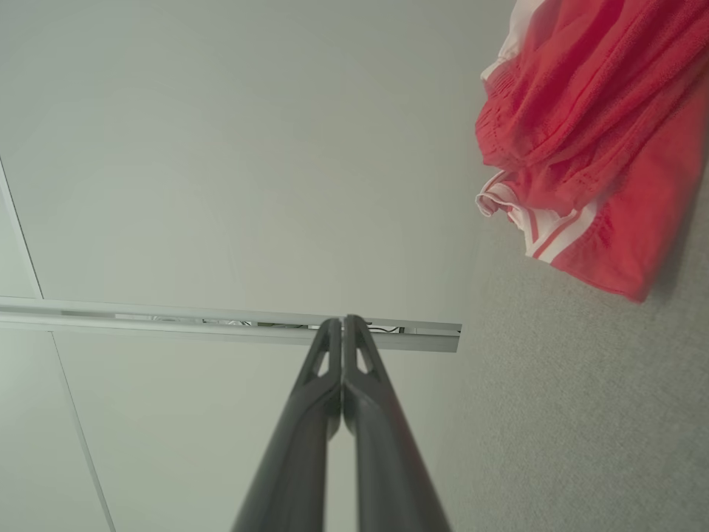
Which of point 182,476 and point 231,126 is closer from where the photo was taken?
point 231,126

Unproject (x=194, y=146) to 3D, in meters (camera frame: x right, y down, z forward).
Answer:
(-0.311, -0.230, 0.712)

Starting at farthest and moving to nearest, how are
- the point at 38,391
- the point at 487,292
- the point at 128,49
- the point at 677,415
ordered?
the point at 38,391 > the point at 128,49 > the point at 487,292 > the point at 677,415

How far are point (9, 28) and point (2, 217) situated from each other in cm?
36.7

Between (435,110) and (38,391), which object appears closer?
(435,110)

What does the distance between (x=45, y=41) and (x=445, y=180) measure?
2.585 ft

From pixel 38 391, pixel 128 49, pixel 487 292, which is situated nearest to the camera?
pixel 487 292

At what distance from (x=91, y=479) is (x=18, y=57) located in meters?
1.047

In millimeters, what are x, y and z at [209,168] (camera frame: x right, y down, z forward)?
(-287, -192, 723)

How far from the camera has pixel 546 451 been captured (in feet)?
0.788

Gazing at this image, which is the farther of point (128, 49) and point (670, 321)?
point (128, 49)

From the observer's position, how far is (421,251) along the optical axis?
2.525ft

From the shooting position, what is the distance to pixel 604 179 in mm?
202

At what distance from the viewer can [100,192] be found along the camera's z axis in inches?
28.84

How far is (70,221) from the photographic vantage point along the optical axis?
0.748 meters

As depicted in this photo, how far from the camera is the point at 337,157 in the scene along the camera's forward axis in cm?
72.0

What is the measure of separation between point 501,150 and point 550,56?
0.052 meters

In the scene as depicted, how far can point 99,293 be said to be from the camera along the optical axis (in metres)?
0.794

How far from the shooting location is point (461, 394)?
416 millimetres

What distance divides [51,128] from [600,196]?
0.909 metres

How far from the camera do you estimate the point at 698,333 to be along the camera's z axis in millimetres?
155

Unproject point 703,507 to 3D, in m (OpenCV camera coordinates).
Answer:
(0.144, 0.099, 0.140)

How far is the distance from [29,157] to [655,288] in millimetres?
991
